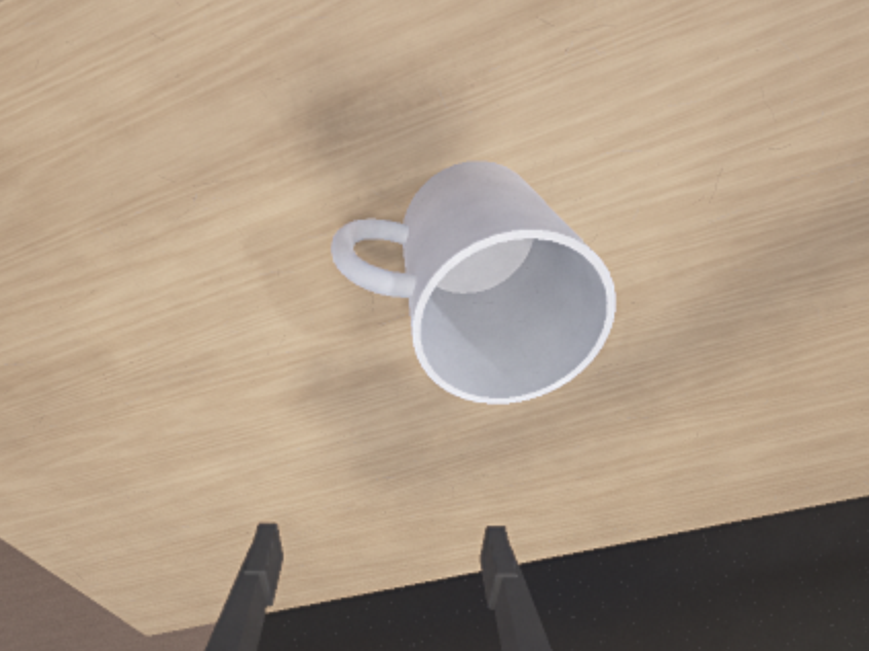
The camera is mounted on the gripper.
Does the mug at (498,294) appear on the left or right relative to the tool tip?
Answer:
I'd say right.
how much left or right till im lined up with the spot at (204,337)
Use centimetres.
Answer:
Something like 12.3 centimetres left.
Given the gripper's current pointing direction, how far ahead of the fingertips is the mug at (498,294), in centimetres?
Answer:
16.3 centimetres ahead.
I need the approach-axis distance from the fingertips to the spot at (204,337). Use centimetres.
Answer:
Approximately 17.6 centimetres.
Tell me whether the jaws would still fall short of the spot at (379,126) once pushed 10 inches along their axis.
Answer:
no
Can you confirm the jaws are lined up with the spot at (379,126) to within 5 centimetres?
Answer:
no
